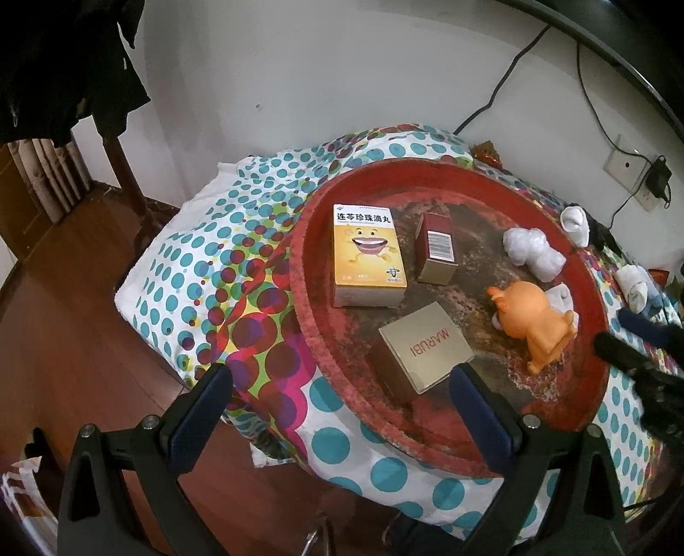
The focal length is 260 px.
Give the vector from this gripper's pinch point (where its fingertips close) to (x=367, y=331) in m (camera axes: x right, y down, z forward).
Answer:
(0.020, -0.005, 0.060)

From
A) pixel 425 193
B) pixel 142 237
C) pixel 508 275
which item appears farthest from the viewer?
pixel 142 237

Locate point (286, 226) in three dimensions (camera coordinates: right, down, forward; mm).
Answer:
(-84, -100, 393)

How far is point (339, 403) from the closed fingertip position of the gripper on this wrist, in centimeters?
4.8

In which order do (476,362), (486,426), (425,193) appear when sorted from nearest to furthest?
(486,426) < (476,362) < (425,193)

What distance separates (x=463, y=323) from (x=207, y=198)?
537mm

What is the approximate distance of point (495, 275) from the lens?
232mm

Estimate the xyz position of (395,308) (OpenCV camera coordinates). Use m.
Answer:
(0.042, 0.014, 0.203)

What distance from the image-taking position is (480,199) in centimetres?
29.7

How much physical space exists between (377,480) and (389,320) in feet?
0.38

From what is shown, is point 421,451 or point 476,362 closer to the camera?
point 421,451

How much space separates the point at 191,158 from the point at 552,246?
0.99 meters

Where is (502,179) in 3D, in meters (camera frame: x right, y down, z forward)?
(0.267, -0.184, 0.350)

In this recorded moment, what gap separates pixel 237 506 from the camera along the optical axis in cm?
53.5

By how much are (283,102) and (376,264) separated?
508 millimetres

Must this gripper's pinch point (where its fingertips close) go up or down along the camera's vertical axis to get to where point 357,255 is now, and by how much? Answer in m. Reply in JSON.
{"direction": "up", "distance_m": 0.060}

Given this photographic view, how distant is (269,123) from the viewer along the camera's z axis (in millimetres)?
523

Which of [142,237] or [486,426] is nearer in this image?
[486,426]

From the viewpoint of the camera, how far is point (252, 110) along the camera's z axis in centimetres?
50.5

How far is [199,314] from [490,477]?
36.7 cm

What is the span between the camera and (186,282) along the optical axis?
333mm

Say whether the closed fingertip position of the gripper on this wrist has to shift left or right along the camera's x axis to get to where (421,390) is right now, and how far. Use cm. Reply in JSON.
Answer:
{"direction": "right", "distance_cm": 4.2}

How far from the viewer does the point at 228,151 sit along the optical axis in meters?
0.64

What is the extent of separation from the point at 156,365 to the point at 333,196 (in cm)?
92.0

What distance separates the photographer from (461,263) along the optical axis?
0.24 m

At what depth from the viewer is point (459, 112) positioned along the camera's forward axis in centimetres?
34.9

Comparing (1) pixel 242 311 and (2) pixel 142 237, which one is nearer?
(1) pixel 242 311
